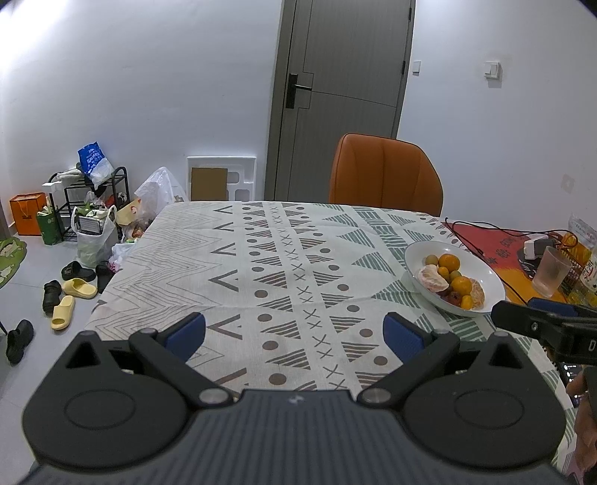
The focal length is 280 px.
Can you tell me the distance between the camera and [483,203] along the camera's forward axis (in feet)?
3.45

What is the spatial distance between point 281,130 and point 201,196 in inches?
27.26

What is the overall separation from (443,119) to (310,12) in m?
1.06

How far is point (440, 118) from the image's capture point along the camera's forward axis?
4.246 feet

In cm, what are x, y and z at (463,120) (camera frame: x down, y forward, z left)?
(-65.4, 111.3, -85.3)

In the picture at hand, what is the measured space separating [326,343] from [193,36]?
183.3 cm

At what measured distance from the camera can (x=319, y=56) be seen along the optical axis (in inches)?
57.17

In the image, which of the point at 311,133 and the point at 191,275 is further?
the point at 311,133

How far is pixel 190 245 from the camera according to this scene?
47.0 centimetres

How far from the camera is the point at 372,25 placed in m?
1.35

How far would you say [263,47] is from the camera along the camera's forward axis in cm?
138.1

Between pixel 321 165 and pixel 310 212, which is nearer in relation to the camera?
pixel 310 212

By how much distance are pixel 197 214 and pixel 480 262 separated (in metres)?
0.60

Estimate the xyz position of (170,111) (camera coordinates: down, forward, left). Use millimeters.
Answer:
(-884, 1498, 804)

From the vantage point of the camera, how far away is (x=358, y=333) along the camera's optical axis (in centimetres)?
34.3

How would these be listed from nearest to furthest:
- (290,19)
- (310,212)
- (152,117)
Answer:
(310,212), (290,19), (152,117)

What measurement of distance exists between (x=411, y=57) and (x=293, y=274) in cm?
188.2

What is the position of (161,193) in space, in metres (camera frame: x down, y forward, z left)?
(-0.340, 1.545, 0.823)

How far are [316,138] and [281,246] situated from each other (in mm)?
1466

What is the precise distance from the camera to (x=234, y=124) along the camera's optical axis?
1.62 meters

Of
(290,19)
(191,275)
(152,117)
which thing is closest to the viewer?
(191,275)

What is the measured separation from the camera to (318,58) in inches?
57.52

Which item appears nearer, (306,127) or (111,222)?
(111,222)
